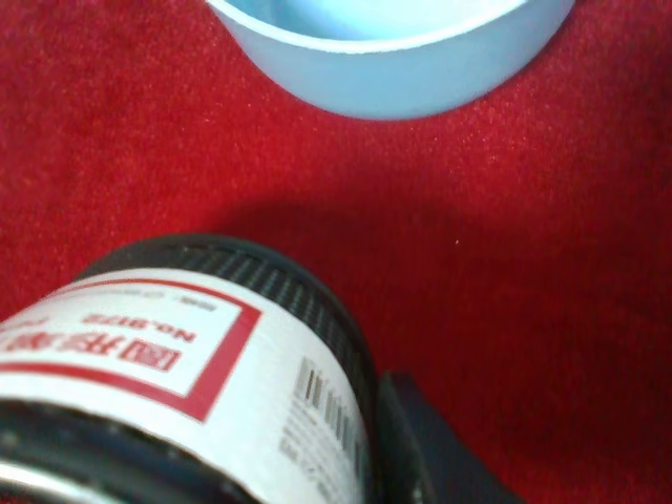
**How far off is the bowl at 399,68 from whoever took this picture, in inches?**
about 5.6 inches

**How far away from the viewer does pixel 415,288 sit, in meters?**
about 0.184 meters

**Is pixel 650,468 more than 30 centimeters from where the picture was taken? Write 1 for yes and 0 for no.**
0

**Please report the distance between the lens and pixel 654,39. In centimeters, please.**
about 18.5 centimeters

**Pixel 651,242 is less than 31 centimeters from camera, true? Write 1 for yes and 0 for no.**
1

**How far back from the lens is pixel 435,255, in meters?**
about 0.185 meters

